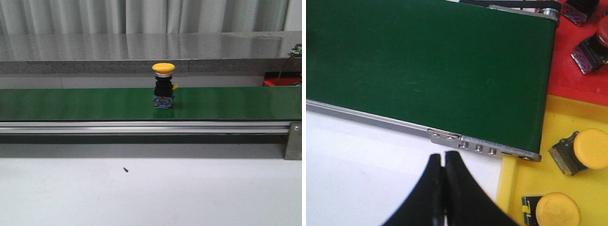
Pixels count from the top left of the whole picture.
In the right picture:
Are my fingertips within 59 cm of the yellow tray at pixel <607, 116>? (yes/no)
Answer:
yes
